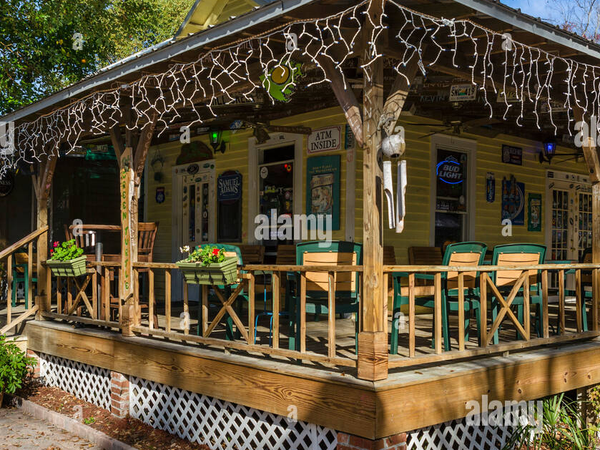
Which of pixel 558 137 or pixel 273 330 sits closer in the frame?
pixel 273 330

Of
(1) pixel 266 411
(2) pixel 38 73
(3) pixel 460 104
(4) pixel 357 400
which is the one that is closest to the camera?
(4) pixel 357 400

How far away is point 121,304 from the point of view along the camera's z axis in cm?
631

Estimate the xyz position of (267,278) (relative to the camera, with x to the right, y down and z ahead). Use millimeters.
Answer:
(-469, 766, 8582)

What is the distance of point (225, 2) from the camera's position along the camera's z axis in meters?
11.8

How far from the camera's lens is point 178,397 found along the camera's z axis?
5.66m

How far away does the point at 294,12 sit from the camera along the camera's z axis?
4.10m

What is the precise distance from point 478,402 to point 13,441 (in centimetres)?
432

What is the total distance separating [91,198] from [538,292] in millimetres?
8937

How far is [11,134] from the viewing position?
8352 mm

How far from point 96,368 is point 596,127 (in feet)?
19.2

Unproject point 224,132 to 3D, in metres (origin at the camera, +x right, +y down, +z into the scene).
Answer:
(-1.21, -1.46, 9.77)

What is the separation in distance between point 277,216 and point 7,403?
430cm

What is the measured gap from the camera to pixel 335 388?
4.02 m

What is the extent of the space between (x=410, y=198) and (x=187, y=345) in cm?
408

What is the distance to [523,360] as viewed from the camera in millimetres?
4912

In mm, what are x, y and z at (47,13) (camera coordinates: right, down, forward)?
(-4455, -3708, 10893)

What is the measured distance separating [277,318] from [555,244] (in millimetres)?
7924

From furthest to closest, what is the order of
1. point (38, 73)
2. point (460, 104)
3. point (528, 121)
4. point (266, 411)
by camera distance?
point (38, 73)
point (528, 121)
point (460, 104)
point (266, 411)

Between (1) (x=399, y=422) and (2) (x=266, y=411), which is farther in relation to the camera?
(2) (x=266, y=411)

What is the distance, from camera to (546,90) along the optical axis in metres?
5.99

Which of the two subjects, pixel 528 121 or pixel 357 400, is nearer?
pixel 357 400

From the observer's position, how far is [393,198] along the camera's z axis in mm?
3994
